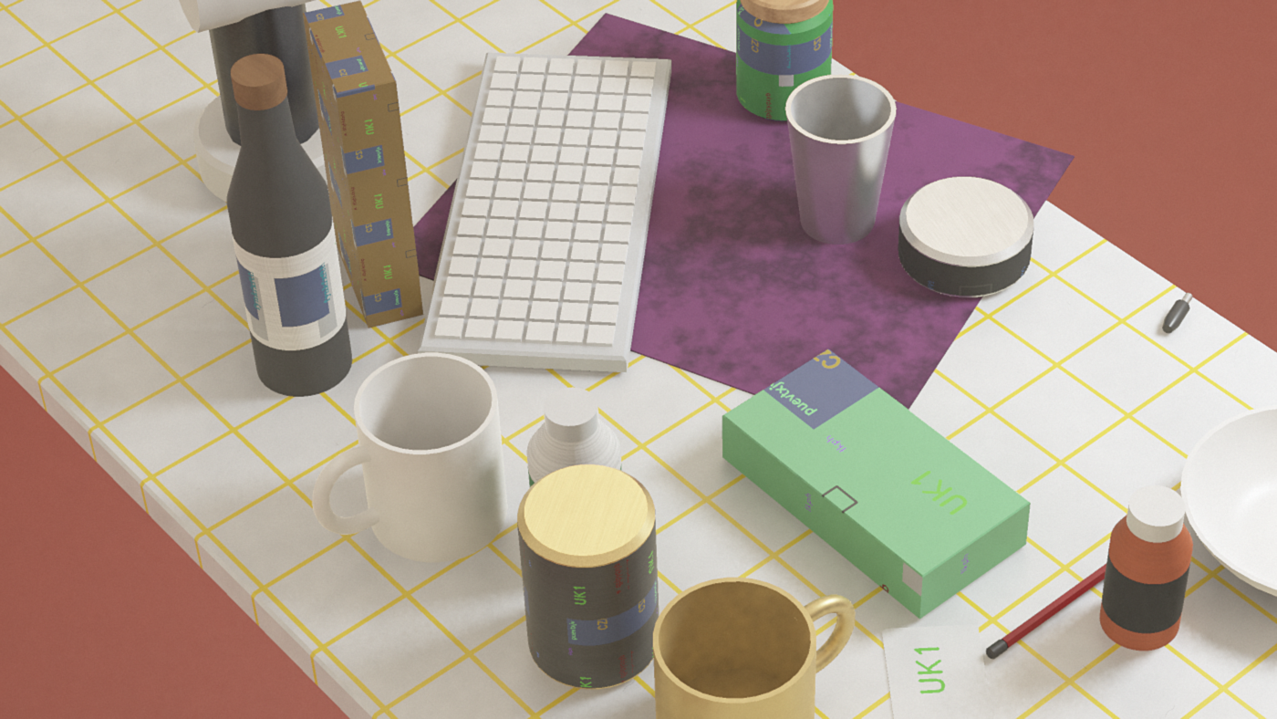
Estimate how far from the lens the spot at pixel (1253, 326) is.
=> approximately 2.94m
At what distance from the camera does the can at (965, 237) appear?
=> approximately 1.69m
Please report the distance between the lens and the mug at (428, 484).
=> approximately 1.51m
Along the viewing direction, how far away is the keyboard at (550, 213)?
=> approximately 1.75m
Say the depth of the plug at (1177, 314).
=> approximately 1.67m
